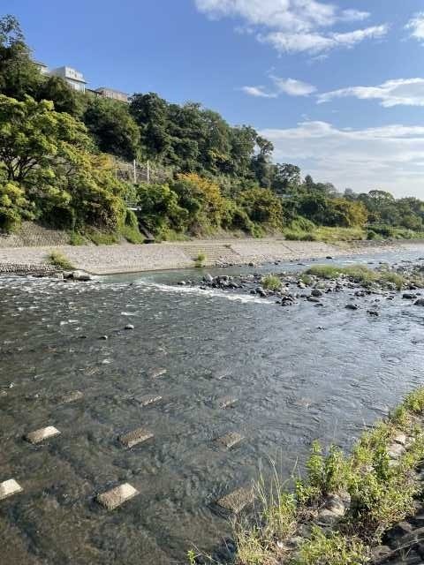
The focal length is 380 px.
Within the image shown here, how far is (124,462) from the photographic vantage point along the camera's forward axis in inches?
200

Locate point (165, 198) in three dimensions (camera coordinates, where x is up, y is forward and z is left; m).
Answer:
(8.35, 37.91, 4.59)

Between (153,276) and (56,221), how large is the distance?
11.1 m

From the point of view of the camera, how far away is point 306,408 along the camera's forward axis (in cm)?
689

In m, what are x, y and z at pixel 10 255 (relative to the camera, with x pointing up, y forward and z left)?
(1.61, 22.92, 12.08)

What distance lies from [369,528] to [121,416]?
4.05 m

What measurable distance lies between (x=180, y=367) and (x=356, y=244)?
173 feet

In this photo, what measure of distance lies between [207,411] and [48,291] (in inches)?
516

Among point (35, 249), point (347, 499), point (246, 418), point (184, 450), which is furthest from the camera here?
point (35, 249)

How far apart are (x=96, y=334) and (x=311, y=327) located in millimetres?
6932

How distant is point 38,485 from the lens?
4531 millimetres

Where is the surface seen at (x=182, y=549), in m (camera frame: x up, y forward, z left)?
(-2.60, 3.73, 0.29)

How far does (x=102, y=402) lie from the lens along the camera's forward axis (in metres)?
6.84

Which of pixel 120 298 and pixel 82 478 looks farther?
pixel 120 298

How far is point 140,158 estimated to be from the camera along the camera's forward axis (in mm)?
58156

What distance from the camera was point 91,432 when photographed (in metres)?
5.82

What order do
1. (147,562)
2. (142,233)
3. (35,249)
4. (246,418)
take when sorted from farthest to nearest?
(142,233), (35,249), (246,418), (147,562)

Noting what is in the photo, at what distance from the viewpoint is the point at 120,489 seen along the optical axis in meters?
4.51

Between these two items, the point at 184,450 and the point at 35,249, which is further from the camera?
the point at 35,249

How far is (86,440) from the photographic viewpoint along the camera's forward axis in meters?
5.59

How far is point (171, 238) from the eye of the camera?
38.0m

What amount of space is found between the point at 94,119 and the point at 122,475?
5718 centimetres

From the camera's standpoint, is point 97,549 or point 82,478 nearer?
point 97,549
